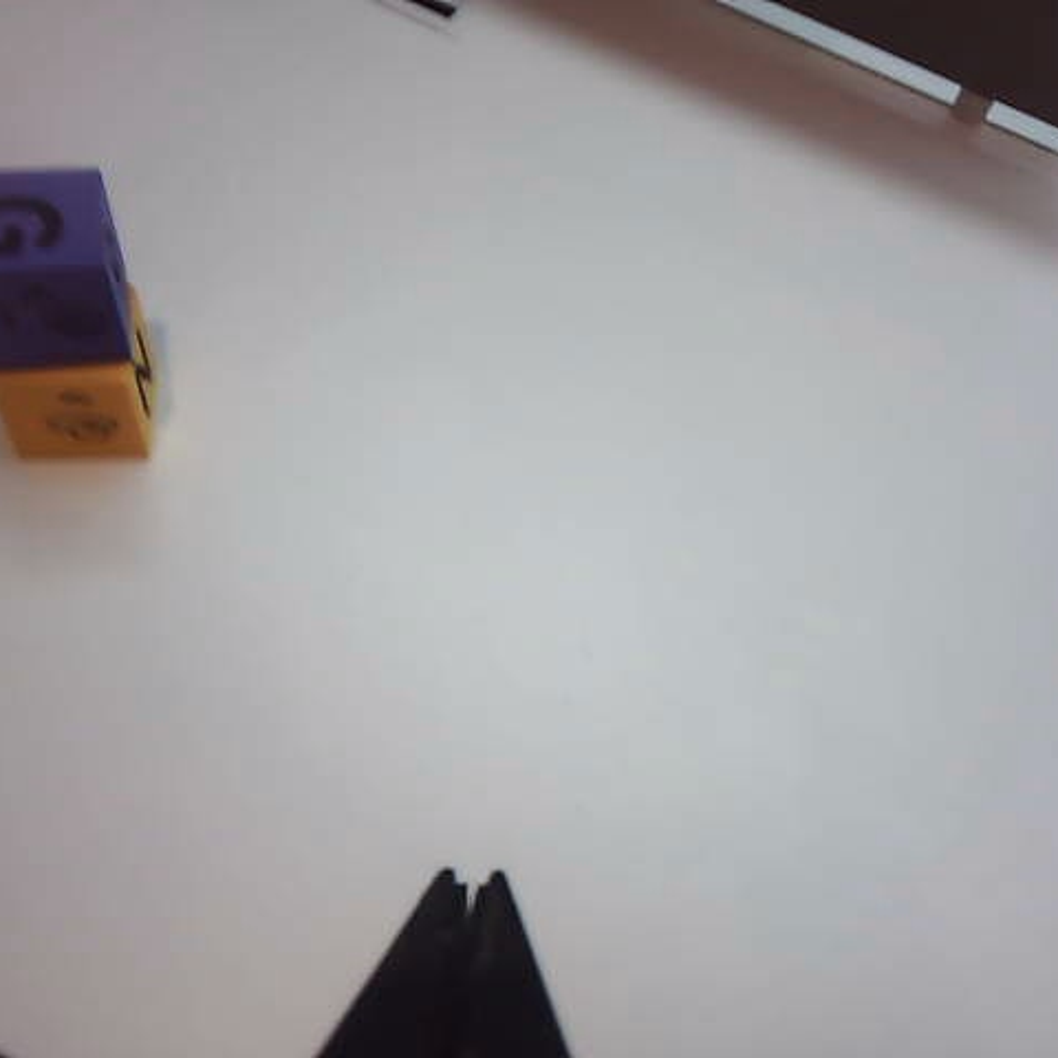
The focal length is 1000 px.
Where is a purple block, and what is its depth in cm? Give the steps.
Location: (36, 270)
Edge pixels: (28, 170), (41, 365)
Span in pixels = √((41 - 28)² + (365 - 170)²) = 195 px
Real span ≈ 6.9 cm
Depth = focal length × real span / span in pixels = 1000 × 6.9 / 195 = 35.4 cm
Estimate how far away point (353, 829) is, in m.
0.357
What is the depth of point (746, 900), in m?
0.369
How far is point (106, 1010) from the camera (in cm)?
31.4
